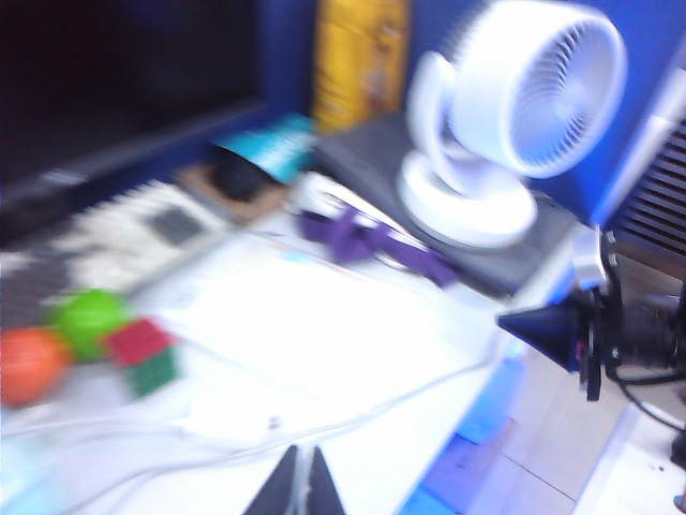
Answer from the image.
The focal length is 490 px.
Q: Estimate the distance between the camera and the surface at (166, 212). (Unit: centimetres)
A: About 70.5 centimetres.
Q: Work out which of the surface at (427, 45) and the surface at (125, 476) is closer to the camera.
A: The surface at (125, 476).
Q: Please tell me whether the surface at (558, 227) or the surface at (643, 436) is farther from the camera.
A: The surface at (558, 227).
Q: Please tell me the depth of the surface at (265, 211) as seen from the camera. (Unit: centimetres)
A: About 79.1 centimetres.
Q: Distance of the surface at (109, 294) from the lens? (Unit: centimetres)
A: About 54.3 centimetres.
Q: Tell me how far it is between the surface at (558, 227) and the surface at (643, 436). (Unit: centimetres)
A: About 34.9 centimetres.
Q: Give me the direct distance from the surface at (166, 212) to the surface at (427, 45). (Unit: centimetres)
A: About 56.1 centimetres.
